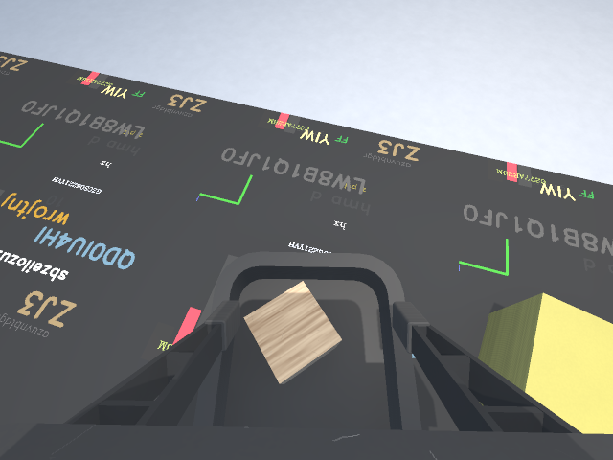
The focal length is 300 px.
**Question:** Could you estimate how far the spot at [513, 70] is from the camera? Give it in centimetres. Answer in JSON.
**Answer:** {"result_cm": 146.4}

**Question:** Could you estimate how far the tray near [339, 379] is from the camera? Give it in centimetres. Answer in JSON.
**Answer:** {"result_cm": 15.2}

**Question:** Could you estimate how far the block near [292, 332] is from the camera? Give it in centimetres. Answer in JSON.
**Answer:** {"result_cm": 13.2}

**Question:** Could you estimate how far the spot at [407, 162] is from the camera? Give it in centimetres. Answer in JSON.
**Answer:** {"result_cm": 21.8}

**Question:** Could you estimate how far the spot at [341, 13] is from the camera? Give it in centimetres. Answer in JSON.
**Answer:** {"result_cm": 167.5}

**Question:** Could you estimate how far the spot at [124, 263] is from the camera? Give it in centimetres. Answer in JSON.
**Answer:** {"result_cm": 18.2}

